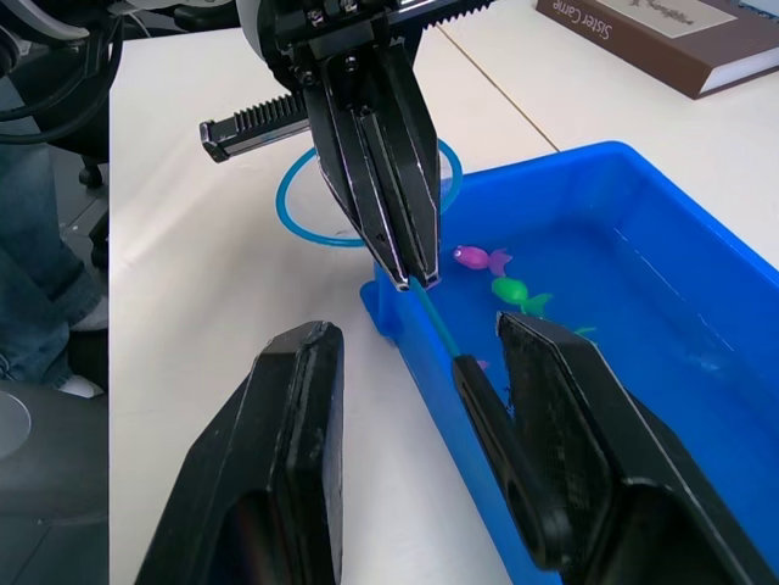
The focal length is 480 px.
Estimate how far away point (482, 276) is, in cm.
28.7
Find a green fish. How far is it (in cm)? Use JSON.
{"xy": [509, 289], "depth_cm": 27.4}
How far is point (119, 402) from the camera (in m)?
0.246
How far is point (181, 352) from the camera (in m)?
0.268
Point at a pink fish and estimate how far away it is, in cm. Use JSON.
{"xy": [471, 256], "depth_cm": 28.6}
